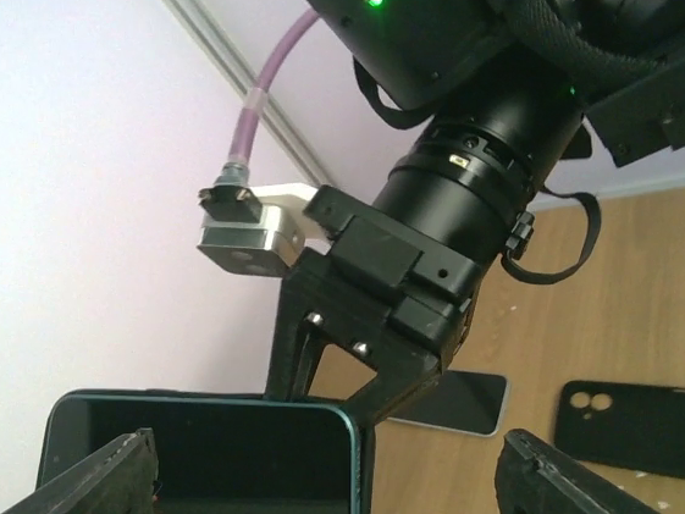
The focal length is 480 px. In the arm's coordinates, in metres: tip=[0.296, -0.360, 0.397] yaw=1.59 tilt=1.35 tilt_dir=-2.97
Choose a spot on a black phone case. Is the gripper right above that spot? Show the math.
Black phone case: pixel (653, 430)
Going straight down, the gripper lands: below the picture
Gap right in the picture ≈ 0.081 m
Gap up in the picture ≈ 0.172 m
Picture right, in the arm's axes = (cos(yaw), sin(yaw)) = (cos(1.59), sin(1.59)) = (-0.019, 1.000)
Picture up, in the arm's axes = (-sin(yaw), cos(yaw)) = (-1.000, -0.019)
Move = gap right * picture right + gap up * picture up = 0.081 * (-0.019, 1.000) + 0.172 * (-1.000, -0.019) = (-0.174, 0.078) m
New position = tip + move = (0.296, -0.360) + (-0.174, 0.078) = (0.122, -0.282) m
Length of the move = sqrt((-0.174)^2 + 0.078^2) = 0.191 m
Lined up (within 0.02 m)? 0.191 >= 0.02, so no
